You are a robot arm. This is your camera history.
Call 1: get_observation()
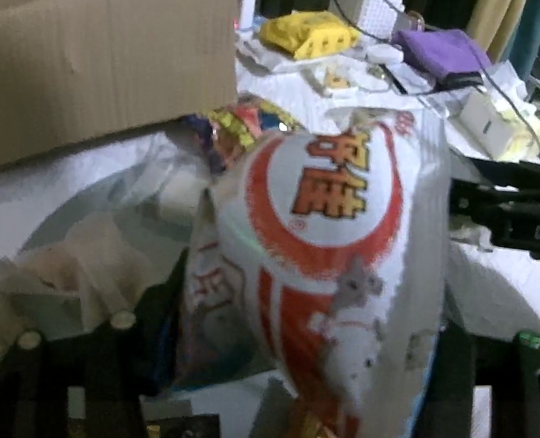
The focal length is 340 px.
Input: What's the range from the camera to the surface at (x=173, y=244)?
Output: 0.215 m
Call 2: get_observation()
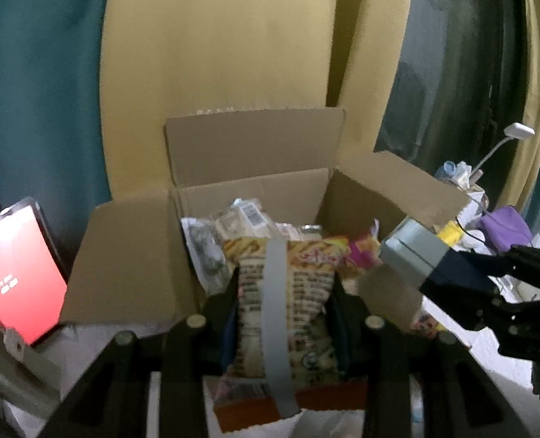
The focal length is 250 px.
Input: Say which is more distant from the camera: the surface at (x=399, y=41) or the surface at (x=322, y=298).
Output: the surface at (x=399, y=41)
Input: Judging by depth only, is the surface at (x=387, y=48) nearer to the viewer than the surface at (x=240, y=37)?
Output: nope
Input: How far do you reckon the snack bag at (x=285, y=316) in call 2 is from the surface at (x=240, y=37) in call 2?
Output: 0.294 m
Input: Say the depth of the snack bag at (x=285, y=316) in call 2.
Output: 0.085 m
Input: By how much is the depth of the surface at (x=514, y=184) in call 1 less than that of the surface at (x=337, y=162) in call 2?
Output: 0.204 m
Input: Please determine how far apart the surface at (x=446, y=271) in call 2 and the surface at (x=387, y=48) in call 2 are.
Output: 0.321 m
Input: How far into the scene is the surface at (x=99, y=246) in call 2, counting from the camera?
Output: 0.211 m
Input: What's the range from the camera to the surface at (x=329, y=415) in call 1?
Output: 0.067 m
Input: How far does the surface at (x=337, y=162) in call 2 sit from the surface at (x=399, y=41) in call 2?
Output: 0.238 m
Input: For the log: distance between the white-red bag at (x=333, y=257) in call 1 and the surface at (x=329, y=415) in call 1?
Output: 0.038 m
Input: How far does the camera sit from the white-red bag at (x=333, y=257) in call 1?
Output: 0.070 m
